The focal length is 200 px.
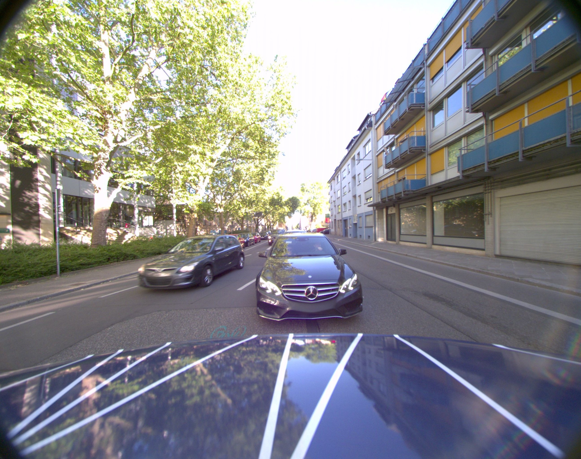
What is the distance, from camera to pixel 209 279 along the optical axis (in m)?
6.00

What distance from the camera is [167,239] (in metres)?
16.2

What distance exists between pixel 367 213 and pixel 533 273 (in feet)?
58.5

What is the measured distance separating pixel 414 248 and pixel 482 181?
6071 millimetres

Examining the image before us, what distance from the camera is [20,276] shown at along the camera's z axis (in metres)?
6.65

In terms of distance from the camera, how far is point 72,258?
838 cm

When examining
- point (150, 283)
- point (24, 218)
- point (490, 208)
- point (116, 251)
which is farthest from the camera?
point (24, 218)

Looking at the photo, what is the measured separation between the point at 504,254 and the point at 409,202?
7429 millimetres

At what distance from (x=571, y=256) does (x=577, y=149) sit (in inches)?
136

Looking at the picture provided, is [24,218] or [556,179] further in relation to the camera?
[24,218]

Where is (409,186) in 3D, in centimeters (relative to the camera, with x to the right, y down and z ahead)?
(752, -288, 1305)

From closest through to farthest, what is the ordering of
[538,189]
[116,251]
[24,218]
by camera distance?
[538,189] → [116,251] → [24,218]

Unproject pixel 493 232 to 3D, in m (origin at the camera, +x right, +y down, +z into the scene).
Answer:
(8.77, 0.05, 8.87)

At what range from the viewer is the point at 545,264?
23.4 ft

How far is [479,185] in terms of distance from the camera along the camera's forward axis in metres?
9.48

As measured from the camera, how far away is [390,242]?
1854 cm

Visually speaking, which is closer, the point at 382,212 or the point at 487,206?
the point at 487,206

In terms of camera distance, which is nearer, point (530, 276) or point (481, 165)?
point (530, 276)

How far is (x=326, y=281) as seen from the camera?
3.24 m

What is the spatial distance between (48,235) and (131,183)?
27.8ft

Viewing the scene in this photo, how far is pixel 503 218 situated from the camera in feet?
27.8

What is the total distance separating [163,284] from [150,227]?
103 ft

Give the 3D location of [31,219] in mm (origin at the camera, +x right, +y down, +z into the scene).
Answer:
(-16604, -767, 13008)
